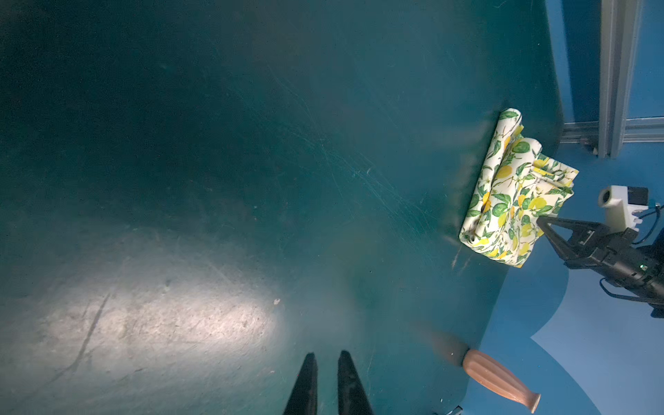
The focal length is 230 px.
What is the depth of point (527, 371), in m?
0.551
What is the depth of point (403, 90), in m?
0.210
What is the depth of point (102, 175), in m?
0.108
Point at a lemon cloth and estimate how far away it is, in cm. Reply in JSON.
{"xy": [501, 235], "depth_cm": 37.2}
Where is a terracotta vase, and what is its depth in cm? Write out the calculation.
Location: (482, 368)
Edge pixels: (494, 391), (508, 370)
Apparent span = sqrt((508 - 494)^2 + (391 - 370)^2) = 25 px
True span ≈ 5.1 cm
Depth = focal length * true span / apparent span = 230 * 5.1 / 25 = 46.9 cm
